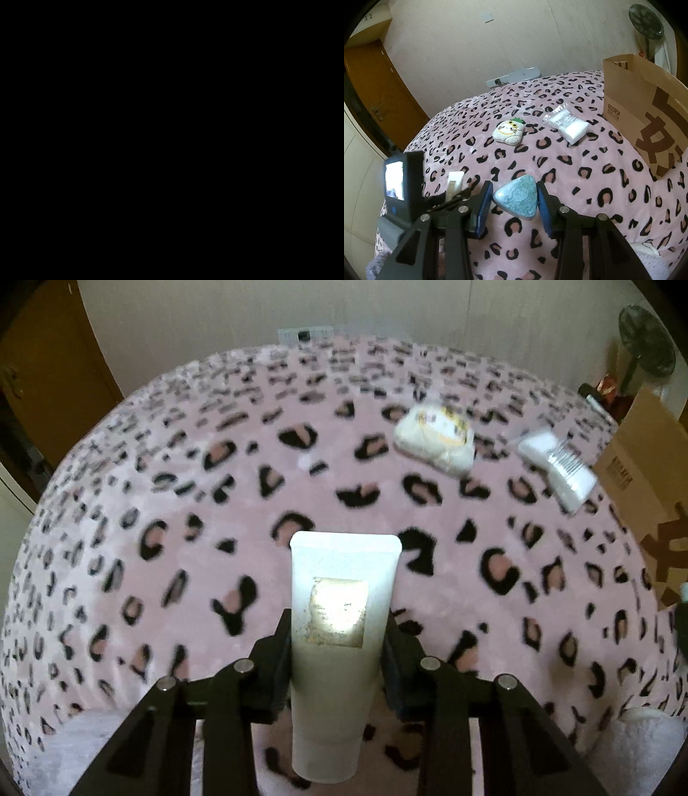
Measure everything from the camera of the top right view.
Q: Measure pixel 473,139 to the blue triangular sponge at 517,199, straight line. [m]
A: about 0.329 meters
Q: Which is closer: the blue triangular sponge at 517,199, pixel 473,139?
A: the blue triangular sponge at 517,199
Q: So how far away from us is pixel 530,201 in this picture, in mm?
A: about 99 millimeters
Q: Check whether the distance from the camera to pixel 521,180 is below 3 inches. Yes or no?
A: no
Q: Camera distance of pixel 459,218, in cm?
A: about 6.8 centimeters
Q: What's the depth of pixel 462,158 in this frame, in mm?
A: about 360 millimeters
